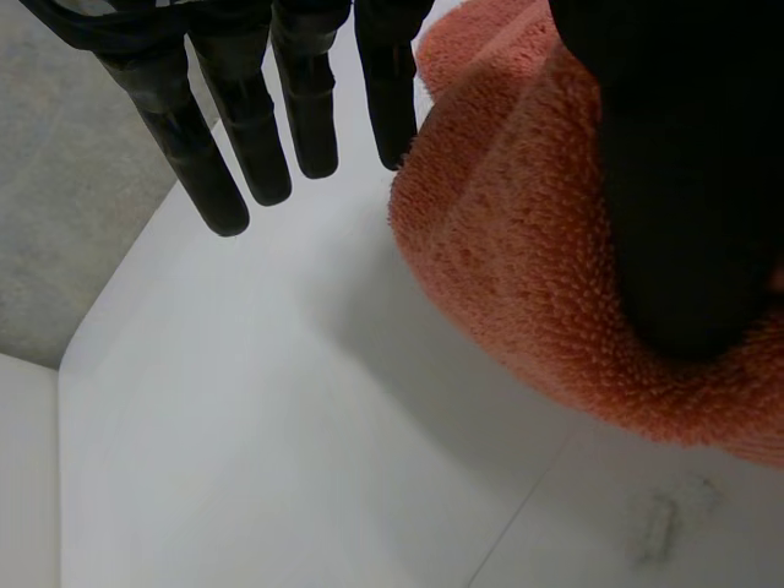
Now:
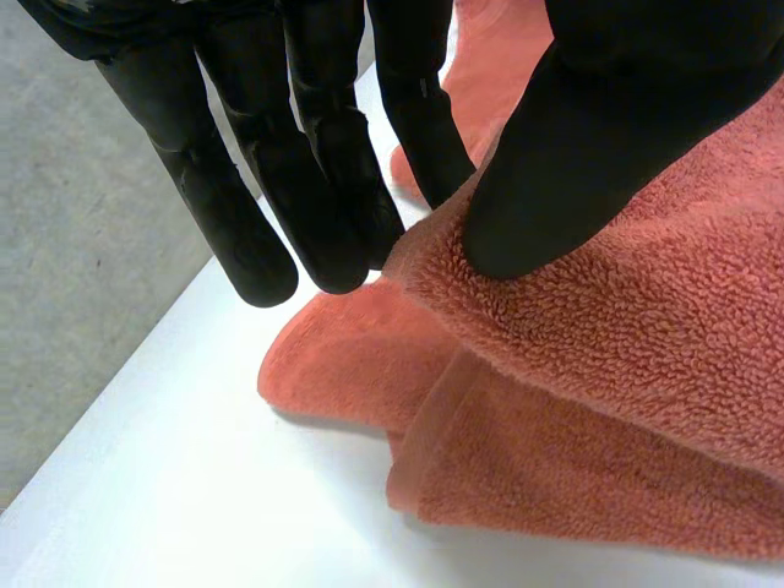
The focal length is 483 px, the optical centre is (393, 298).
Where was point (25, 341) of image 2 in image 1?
[75, 135]
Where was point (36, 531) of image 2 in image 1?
[116, 328]
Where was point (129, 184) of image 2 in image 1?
out of view
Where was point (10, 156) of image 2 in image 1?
out of view
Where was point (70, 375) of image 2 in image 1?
[128, 179]
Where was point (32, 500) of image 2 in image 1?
[109, 303]
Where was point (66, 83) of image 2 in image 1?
out of view
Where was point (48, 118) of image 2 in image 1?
out of view
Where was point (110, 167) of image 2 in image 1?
out of view
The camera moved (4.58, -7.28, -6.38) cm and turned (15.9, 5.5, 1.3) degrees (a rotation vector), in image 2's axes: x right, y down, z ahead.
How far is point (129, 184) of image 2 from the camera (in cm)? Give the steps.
Same point in image 1: out of view, so can't triangulate
Depth by eye ≈ 59.3 cm
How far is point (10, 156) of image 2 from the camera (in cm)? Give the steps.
Same point in image 1: out of view, so can't triangulate
Depth by eye ≈ 51.9 cm
